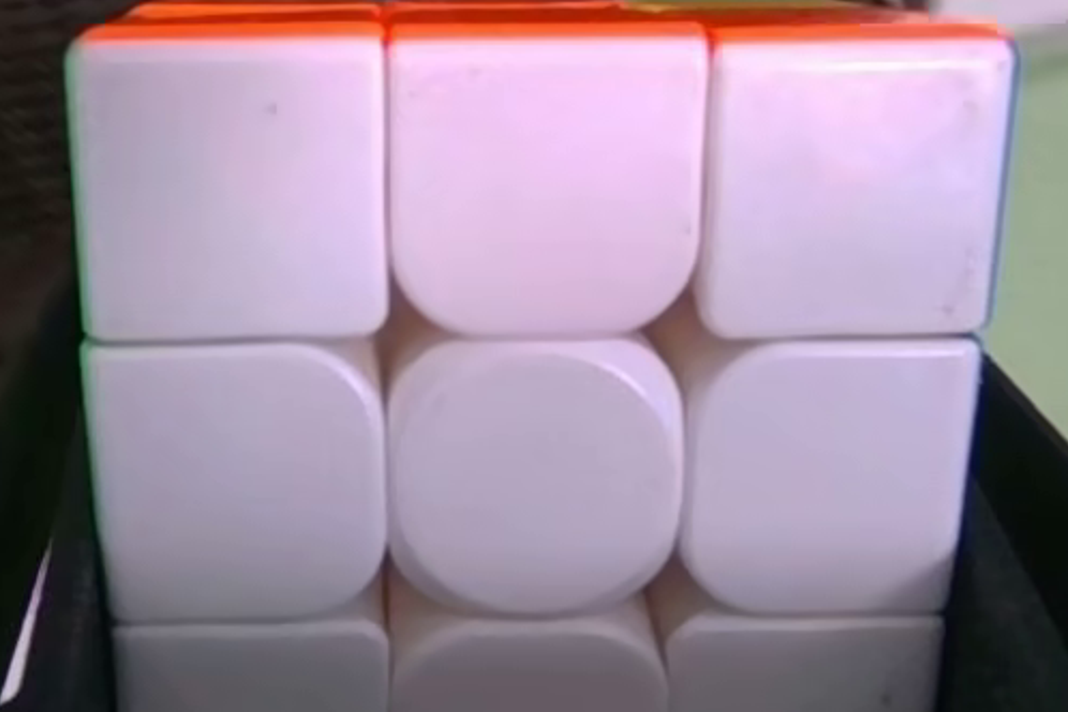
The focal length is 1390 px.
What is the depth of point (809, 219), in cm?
9.2
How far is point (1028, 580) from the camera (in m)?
0.100
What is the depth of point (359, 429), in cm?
9.6
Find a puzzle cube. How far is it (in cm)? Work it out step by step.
Location: (530, 475)
Edges: (88, 424), (972, 414)
Apparent size = √((972 − 88)² + (424 − 414)²) = 884 px
True size ≈ 6.1 cm
Distance = focal length × true size ÷ apparent size = 1390 × 6.1 ÷ 884 = 9.6 cm
